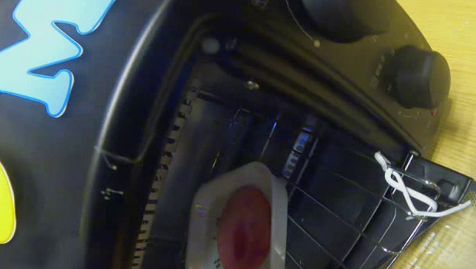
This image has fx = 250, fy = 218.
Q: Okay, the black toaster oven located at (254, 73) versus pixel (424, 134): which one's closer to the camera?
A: black toaster oven located at (254, 73)
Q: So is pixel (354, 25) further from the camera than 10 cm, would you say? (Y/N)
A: N
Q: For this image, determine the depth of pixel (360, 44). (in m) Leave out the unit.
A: 0.085
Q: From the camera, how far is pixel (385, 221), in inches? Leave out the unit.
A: 4.6
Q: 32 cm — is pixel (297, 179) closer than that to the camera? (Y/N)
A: Y
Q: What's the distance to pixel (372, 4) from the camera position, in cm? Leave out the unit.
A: 7.2
